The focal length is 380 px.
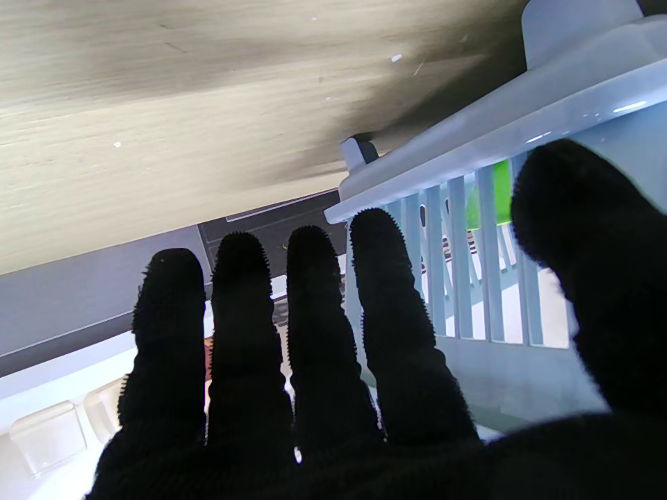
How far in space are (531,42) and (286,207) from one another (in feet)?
1.393

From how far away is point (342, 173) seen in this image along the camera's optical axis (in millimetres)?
469

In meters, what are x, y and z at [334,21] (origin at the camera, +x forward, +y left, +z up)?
(0.150, 0.000, 0.091)

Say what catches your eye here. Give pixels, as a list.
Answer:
- rack wall [489, 264]

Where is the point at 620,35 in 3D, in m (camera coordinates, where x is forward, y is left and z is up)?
(0.154, -0.114, 0.085)

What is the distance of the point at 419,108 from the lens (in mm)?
306

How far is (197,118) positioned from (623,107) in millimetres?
185

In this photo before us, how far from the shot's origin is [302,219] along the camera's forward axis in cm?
58.0

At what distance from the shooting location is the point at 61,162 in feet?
0.633

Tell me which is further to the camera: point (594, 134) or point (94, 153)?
point (94, 153)

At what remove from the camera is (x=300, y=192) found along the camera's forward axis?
0.514m

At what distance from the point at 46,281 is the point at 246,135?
42.2 cm

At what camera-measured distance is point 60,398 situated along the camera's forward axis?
0.475 m

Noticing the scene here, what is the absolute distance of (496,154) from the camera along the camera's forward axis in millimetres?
182

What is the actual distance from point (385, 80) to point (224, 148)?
0.372 feet

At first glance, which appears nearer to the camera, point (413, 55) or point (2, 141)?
point (2, 141)

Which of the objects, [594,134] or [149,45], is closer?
[149,45]

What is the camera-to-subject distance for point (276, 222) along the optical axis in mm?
566
